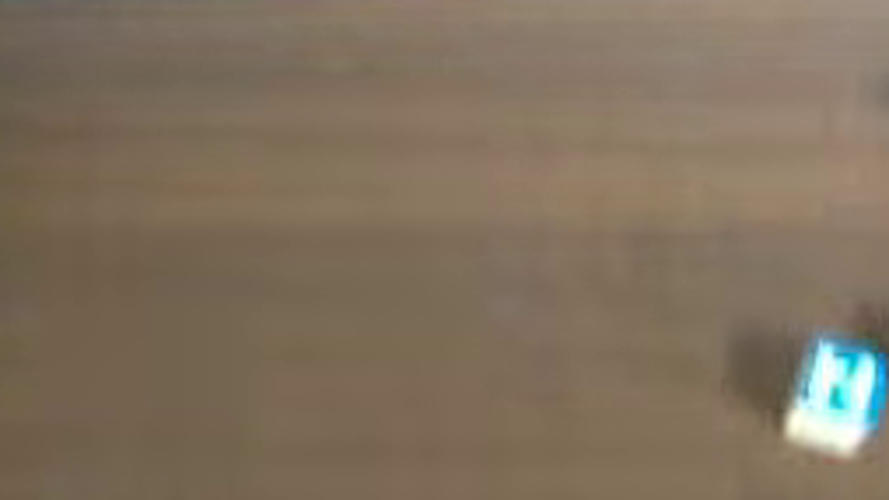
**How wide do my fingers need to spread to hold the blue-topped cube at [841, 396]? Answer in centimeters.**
I'd put it at 3.6 cm.

